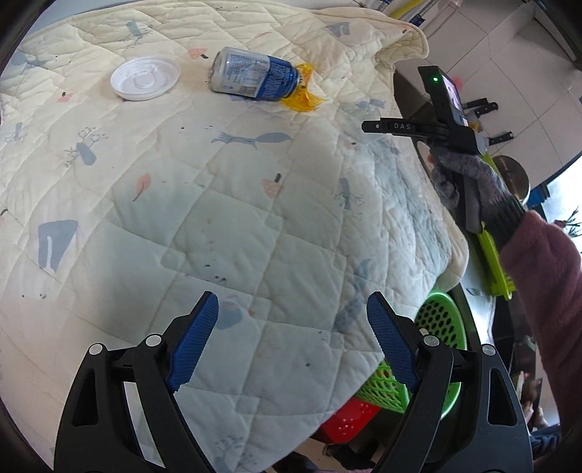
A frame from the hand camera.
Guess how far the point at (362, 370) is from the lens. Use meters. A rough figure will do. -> 0.18
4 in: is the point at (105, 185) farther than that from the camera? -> Yes
